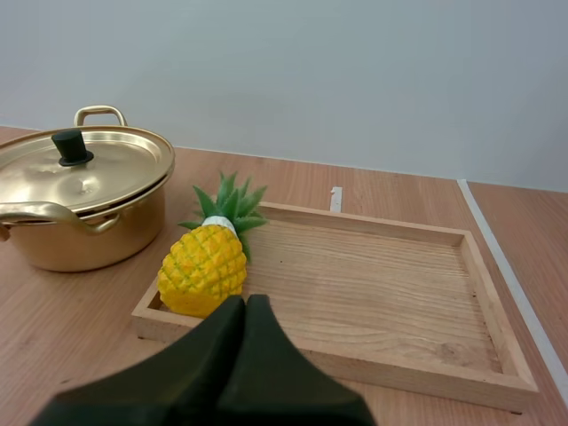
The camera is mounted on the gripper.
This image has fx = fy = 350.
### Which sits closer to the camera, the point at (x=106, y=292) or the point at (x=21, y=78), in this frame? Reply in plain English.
The point at (x=106, y=292) and the point at (x=21, y=78) differ in depth, and the closer of them is the point at (x=106, y=292).

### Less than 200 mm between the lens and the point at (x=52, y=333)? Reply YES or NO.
NO

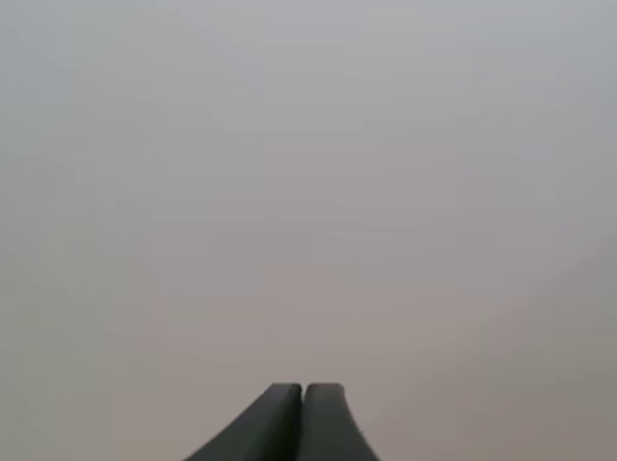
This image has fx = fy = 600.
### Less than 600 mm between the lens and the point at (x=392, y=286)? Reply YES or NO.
YES

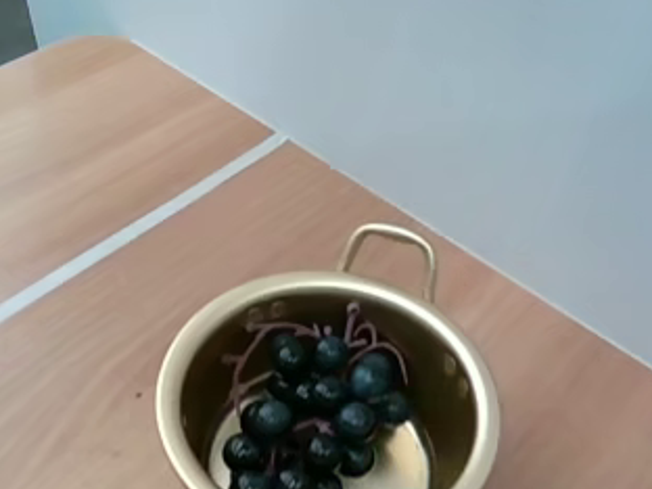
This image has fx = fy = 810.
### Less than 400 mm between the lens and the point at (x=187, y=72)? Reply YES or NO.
NO

